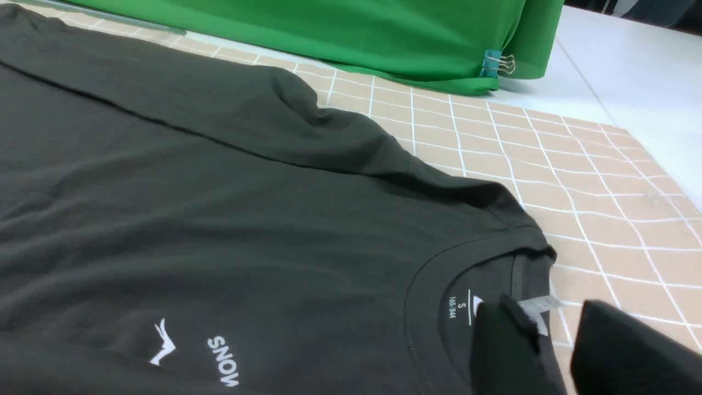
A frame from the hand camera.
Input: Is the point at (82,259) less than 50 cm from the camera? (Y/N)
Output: Y
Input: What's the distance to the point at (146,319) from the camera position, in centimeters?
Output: 26.8 cm
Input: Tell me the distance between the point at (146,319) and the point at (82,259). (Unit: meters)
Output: 0.061 m
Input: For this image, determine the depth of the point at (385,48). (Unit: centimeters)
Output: 62.7 cm
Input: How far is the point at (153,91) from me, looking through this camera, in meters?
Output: 0.461 m
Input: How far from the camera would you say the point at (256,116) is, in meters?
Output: 0.458 m
